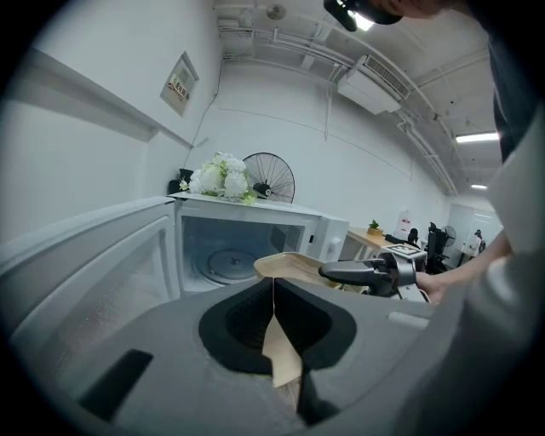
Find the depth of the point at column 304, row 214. around 31.5cm
